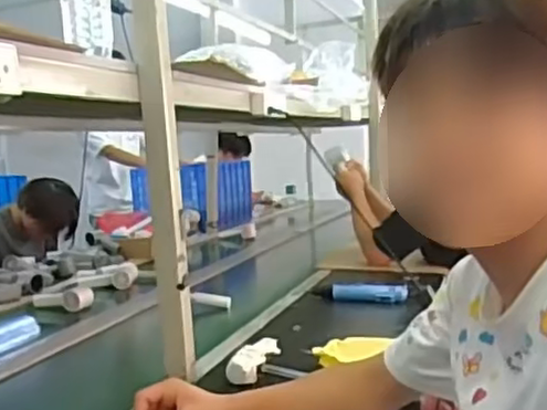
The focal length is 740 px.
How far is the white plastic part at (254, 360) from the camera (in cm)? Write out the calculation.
Edge pixels: (271, 337), (231, 384)
True span across the line of sight: about 9.7 cm
Span in pixels = sqrt((271 - 231)^2 + (384 - 337)^2) = 62 px
Depth = focal length * true span / span in pixels = 740 * 9.7 / 62 = 115.8 cm
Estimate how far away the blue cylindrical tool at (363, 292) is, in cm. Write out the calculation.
Edge pixels: (313, 293), (412, 292)
True span across the line of sight: about 22.6 cm
Span in pixels = sqrt((412 - 313)^2 + (293 - 292)^2) = 99 px
Depth = focal length * true span / span in pixels = 740 * 22.6 / 99 = 168.9 cm
